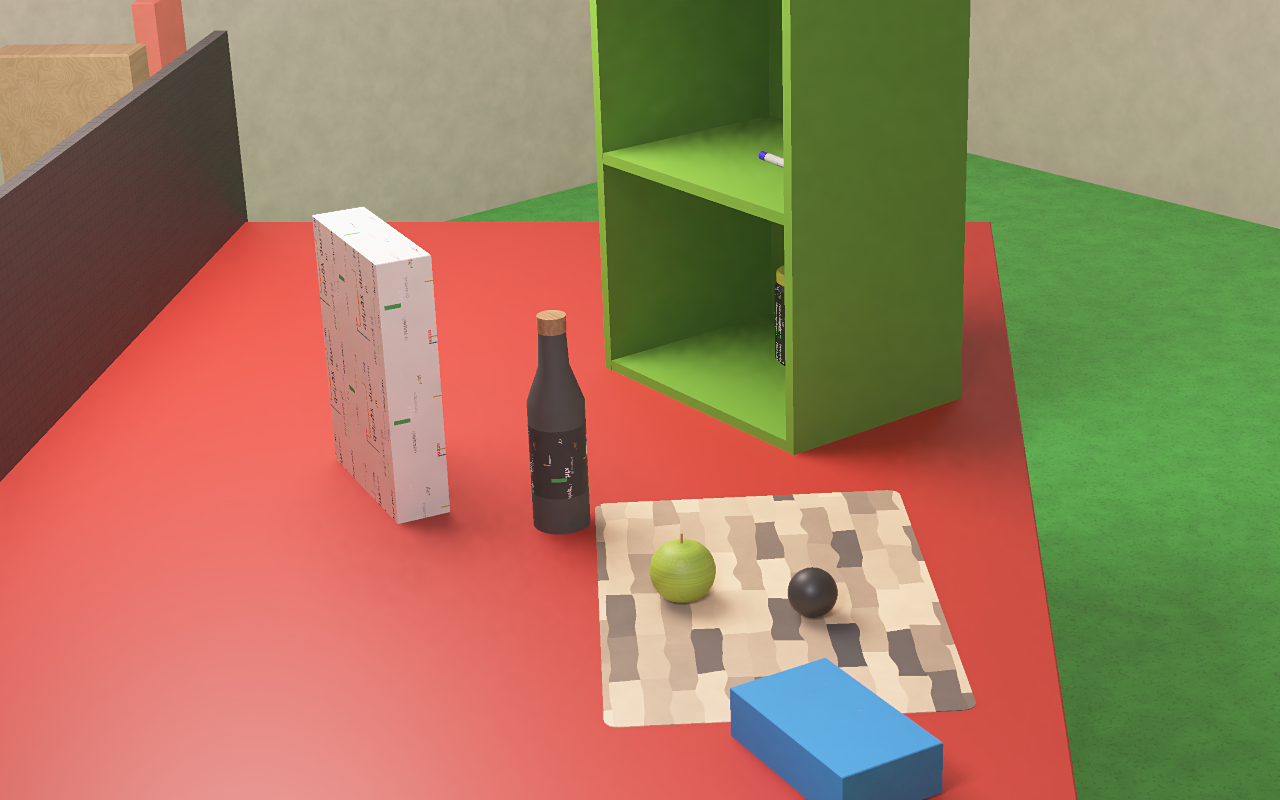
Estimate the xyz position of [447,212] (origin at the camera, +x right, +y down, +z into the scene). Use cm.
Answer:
(-52.1, -50.8, 571.8)

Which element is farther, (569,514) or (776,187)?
(776,187)

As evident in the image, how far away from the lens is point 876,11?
224.4 centimetres

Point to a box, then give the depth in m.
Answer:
(382, 362), 2.161 m

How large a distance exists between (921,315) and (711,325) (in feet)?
1.197

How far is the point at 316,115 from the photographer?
537.2 cm

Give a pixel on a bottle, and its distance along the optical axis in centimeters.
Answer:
(557, 434), 214.6 centimeters

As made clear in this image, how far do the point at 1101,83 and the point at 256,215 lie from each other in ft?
7.514

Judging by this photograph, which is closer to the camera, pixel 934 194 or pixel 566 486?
pixel 566 486

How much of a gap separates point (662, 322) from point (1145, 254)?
9.485ft

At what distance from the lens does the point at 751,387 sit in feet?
8.259

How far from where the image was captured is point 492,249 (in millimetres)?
3095

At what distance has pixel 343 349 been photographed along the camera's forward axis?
2.278 m

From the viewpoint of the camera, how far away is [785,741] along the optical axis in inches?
67.69

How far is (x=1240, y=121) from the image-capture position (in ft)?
17.760

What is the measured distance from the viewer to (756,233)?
8.861ft

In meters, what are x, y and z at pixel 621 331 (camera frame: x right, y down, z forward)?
(-0.023, -0.085, 2.614)

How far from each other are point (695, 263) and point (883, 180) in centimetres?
39.4

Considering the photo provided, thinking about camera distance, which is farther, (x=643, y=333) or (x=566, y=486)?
(x=643, y=333)
